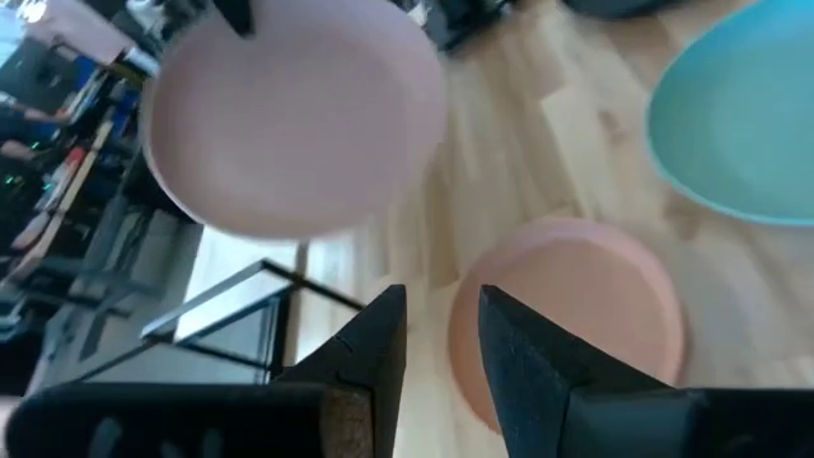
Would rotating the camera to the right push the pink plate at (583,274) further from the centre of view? no
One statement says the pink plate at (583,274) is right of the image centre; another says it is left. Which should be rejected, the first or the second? the second
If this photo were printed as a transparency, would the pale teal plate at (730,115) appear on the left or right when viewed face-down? left
